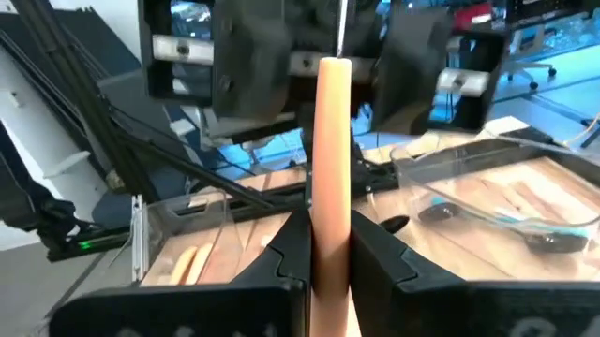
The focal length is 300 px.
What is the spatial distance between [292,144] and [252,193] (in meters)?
2.254

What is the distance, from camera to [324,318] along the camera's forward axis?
0.092 m

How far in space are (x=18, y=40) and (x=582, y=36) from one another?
195.33 inches

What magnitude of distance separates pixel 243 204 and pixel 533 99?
296.7cm

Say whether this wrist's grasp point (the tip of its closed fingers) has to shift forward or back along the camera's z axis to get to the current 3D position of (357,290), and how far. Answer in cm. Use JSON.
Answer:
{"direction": "back", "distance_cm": 2.3}

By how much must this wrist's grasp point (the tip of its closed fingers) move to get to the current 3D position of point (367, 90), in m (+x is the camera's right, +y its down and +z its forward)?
(0.022, -0.061, 0.055)

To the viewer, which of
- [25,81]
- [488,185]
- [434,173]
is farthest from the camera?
[25,81]

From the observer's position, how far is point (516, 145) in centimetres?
53.7

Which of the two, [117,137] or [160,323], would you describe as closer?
[160,323]

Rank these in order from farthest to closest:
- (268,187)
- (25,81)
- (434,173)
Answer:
(25,81), (268,187), (434,173)

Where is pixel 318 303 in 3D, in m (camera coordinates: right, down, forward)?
(0.004, 0.040, 0.090)

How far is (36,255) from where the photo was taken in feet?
8.164

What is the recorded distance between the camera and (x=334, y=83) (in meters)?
0.096

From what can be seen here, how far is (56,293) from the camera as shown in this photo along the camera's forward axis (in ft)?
6.405

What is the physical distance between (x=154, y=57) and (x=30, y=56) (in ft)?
9.659

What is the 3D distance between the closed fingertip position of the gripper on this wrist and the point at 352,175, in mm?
479

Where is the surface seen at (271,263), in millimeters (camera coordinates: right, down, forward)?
(-7, 20, 65)

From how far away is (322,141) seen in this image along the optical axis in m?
0.092

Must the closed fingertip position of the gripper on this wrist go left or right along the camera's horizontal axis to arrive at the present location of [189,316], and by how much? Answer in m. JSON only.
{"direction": "left", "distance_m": 0.024}

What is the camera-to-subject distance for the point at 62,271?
7.139ft

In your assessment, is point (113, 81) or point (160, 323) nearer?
point (160, 323)

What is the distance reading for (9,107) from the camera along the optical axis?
7.350 ft

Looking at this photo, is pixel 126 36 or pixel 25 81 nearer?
pixel 25 81

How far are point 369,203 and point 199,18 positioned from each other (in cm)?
44.2

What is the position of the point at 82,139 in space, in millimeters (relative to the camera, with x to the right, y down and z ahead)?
(-1871, -237, 2512)

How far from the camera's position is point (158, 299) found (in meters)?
0.034

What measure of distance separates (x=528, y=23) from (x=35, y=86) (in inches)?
138.37
